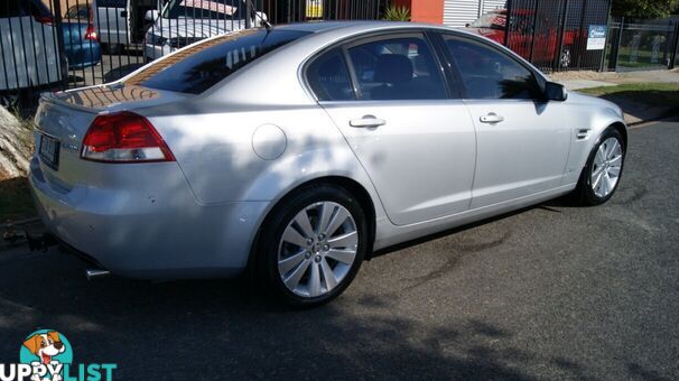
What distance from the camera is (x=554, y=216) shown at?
555cm

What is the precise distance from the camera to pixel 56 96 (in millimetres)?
3712

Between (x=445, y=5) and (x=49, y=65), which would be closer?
(x=49, y=65)

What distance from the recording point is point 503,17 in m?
16.9

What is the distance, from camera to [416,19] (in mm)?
20008

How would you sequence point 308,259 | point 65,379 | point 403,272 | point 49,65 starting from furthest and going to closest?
point 49,65
point 403,272
point 308,259
point 65,379

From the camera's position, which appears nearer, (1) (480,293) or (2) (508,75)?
(1) (480,293)

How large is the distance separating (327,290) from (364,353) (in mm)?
588

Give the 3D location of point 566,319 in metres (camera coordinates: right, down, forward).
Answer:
(1.30, 0.74, 3.61)

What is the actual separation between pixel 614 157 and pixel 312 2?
705 cm

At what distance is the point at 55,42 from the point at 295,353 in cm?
704

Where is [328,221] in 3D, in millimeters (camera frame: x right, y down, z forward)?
(-61, 176, 3585)

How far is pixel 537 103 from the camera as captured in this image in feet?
15.8

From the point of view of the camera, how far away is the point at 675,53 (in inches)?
865

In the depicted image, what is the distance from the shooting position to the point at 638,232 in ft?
17.0

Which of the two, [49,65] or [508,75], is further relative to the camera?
[49,65]

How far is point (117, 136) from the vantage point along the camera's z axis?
120 inches

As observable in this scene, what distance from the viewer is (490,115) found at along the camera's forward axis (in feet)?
14.4

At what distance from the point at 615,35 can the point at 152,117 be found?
19.5m

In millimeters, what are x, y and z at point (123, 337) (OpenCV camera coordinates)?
(-1136, 776, 3295)

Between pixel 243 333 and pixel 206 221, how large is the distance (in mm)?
661

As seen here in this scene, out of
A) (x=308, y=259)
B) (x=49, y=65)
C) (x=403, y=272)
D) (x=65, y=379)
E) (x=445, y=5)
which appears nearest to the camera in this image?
(x=65, y=379)

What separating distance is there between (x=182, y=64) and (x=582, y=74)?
16588 mm
